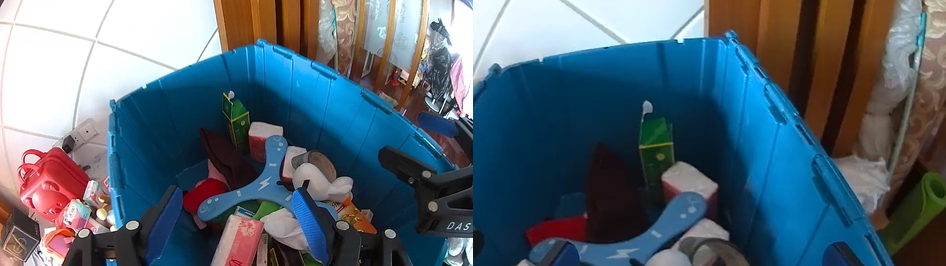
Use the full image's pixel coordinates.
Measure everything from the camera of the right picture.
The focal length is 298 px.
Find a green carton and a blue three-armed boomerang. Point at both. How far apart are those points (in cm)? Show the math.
Green carton: pixel (656, 156), depth: about 45.0 cm
Blue three-armed boomerang: pixel (640, 262), depth: about 29.8 cm
Gap across the image: about 11.2 cm
Depth gap = 45.0 - 29.8 = 15.2 cm
Total distance = sqrt(gap across the image^2 + depth gap^2) = sqrt(11.2^2 + 15.2^2) = 18.9 cm
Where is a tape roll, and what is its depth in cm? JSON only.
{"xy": [731, 262], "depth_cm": 33.5}
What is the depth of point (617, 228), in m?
0.392
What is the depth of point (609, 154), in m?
0.470
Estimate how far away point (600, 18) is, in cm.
64.8
